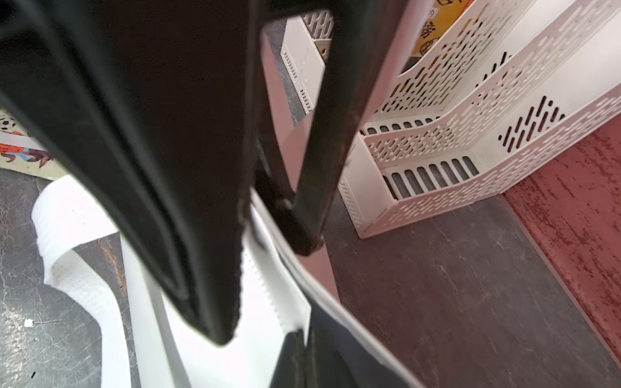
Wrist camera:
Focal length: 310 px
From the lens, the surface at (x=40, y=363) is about 26.1 cm away.
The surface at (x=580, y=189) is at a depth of 42.2 cm.
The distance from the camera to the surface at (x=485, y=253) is 43.1 cm.
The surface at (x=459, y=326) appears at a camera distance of 37.2 cm.
